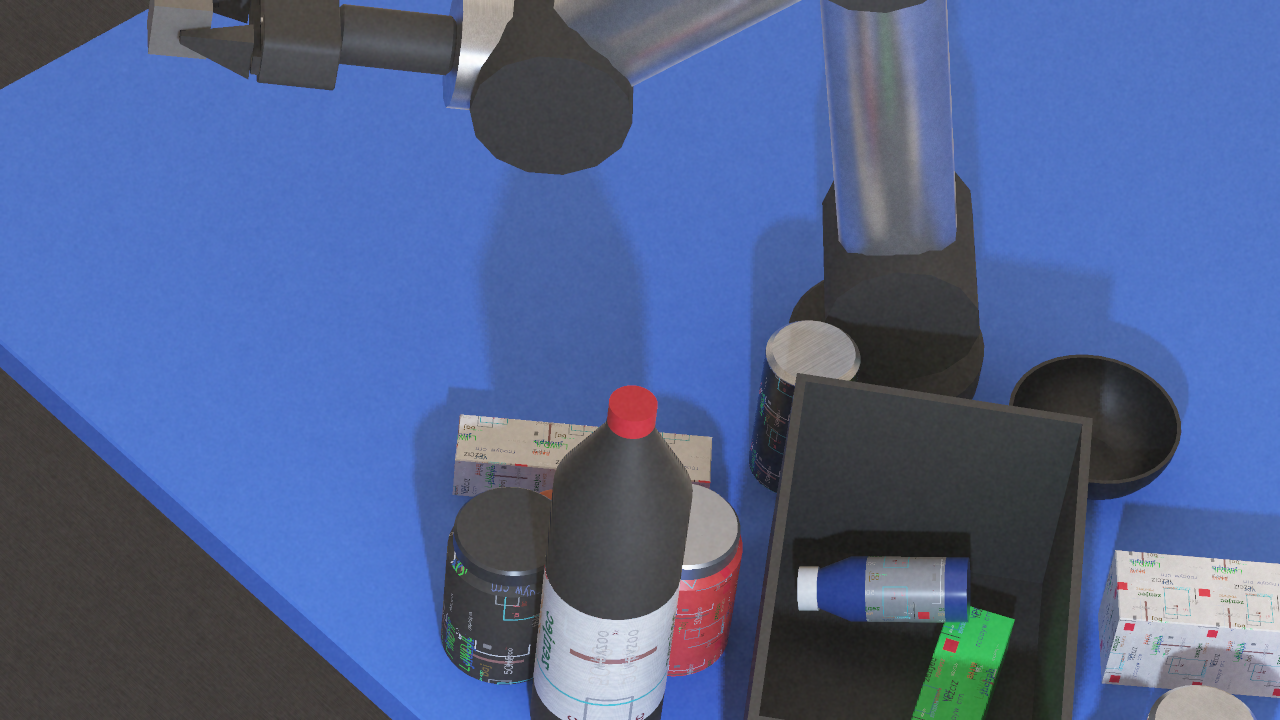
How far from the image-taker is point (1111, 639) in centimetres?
261.2

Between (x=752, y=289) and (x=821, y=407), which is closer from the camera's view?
(x=821, y=407)

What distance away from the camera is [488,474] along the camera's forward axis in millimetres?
2687

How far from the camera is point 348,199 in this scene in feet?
9.51

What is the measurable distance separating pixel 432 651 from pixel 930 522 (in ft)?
1.17

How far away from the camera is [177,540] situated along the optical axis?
12.471ft

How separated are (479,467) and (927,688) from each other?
1.163 feet

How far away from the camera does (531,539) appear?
99.55 inches

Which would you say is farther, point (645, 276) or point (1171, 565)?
point (645, 276)

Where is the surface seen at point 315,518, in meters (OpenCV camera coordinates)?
(-0.226, 0.110, 2.680)

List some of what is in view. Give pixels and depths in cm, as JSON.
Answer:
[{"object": "bottle", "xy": [612, 570], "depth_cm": 240.5}, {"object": "cube", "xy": [175, 21], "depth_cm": 256.2}]

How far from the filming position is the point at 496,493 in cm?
255.3

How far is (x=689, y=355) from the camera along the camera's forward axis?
9.241ft

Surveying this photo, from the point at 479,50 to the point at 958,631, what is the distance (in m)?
0.51

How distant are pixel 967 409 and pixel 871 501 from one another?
0.387 ft

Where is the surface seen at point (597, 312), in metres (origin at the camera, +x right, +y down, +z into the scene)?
(-0.031, -0.035, 2.838)

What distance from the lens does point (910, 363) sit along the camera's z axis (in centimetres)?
273.3
